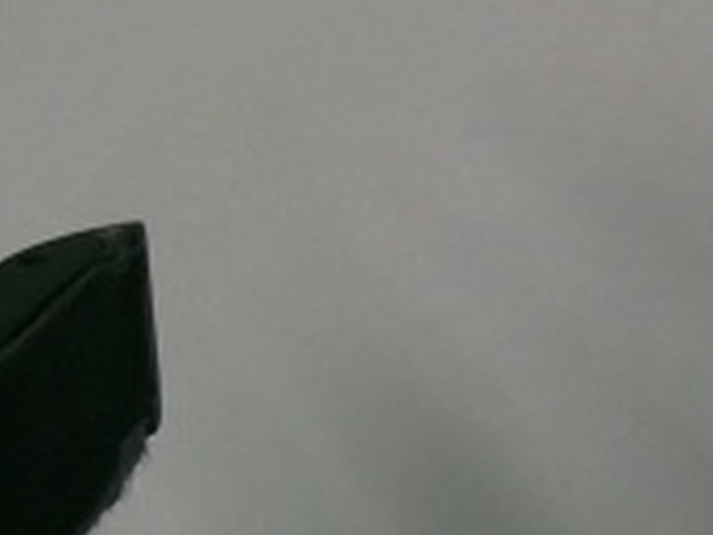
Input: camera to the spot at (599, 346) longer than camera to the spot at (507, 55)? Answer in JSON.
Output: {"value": false}
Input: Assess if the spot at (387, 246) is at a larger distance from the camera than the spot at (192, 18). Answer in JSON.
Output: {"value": false}
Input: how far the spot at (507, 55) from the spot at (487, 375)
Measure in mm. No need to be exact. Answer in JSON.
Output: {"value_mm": 77}
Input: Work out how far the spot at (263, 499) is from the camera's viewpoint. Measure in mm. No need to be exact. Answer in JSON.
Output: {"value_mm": 160}
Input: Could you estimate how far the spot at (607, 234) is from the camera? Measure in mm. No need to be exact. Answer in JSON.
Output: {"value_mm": 164}
